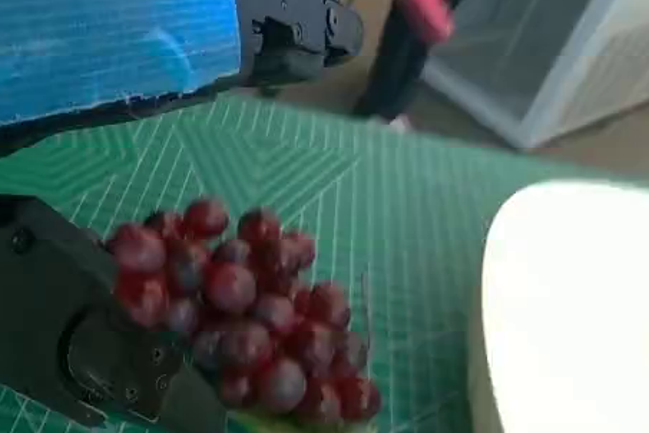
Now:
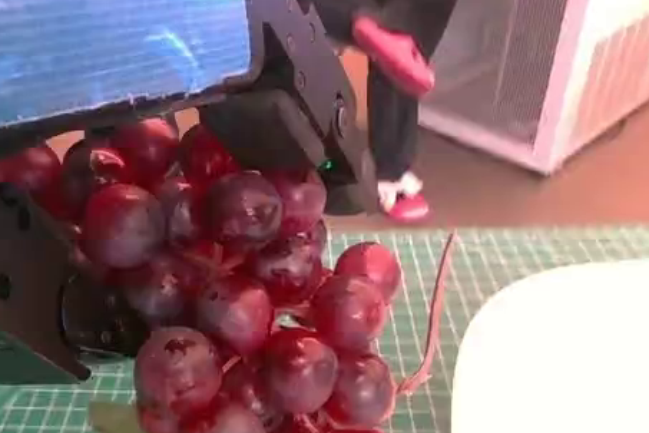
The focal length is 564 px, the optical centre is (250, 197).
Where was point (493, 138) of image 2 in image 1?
[485, 106]
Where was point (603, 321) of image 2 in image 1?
[596, 235]
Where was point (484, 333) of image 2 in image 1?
[508, 216]
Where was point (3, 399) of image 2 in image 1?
[73, 192]
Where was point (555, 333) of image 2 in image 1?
[557, 234]
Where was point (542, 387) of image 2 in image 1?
[534, 274]
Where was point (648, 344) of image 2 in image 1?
[623, 262]
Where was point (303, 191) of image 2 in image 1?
moved
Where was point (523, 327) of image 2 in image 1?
[536, 222]
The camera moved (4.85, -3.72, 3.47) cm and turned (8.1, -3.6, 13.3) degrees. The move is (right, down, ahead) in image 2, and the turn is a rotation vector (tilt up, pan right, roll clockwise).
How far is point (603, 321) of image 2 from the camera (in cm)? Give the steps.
In image 1: (596, 235)
Lens distortion: small
Corrected for the turn = (596, 235) rotated by (-8.1, 3.6, -13.3) degrees = (659, 229)
Disparity in y = 229 - 321 = -92 px
Pixels from centre = 229 - 197 = 32 px
Depth = (focal length * move down - pixels from centre * move ahead) / disparity = (564 * (-3.72) - 32 * 3.47) / (-92) = (-2098.08 - 111.04) / (-92) = -2209.12 / (-92) = 24.0 cm
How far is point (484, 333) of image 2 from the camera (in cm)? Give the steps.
In image 1: (508, 216)
Lens distortion: small
Corrected for the turn = (508, 216) rotated by (-8.1, 3.6, -13.3) degrees = (561, 231)
Disparity in y = 231 - 333 = -102 px
Pixels from centre = 231 - 197 = 34 px
Depth = (focal length * move down - pixels from centre * move ahead) / disparity = (564 * (-3.72) - 34 * 3.47) / (-102) = (-2098.08 - 117.98) / (-102) = -2216.06 / (-102) = 21.7 cm
